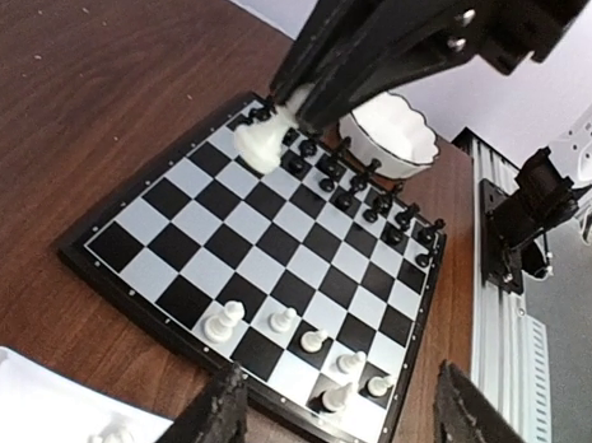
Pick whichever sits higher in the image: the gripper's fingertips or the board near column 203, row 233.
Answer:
the board near column 203, row 233
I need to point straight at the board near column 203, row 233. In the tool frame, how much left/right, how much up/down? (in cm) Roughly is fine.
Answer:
11 to the left; 10 down
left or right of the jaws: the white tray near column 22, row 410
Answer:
left
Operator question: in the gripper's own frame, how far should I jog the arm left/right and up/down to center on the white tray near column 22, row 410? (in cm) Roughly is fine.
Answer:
19 to the left; 12 down
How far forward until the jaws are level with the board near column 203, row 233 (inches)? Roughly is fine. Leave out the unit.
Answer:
8
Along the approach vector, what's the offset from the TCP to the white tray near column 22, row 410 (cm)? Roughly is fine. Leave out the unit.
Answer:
4
